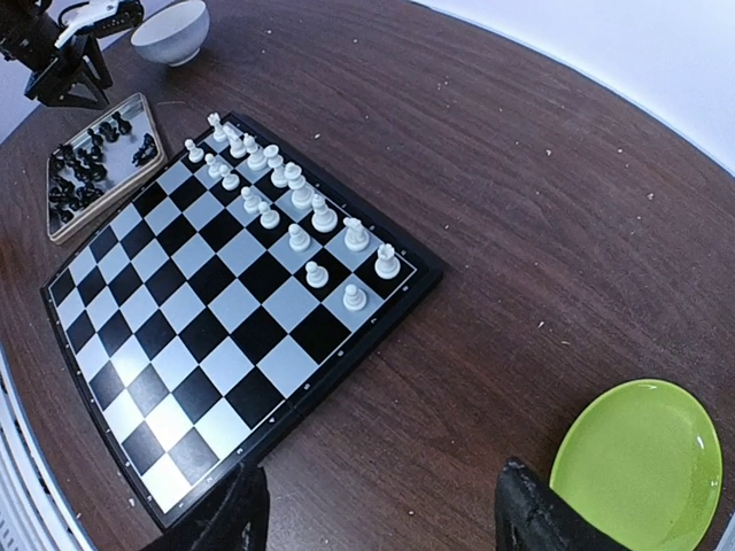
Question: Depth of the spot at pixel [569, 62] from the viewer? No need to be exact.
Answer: Around 41 cm.

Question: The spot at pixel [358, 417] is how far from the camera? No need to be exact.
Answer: Around 25 cm.

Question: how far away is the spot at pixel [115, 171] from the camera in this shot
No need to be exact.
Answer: Around 38 cm.

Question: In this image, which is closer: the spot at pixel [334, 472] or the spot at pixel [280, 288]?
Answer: The spot at pixel [334, 472].

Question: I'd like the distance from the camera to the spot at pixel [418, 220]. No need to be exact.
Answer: Around 31 cm.

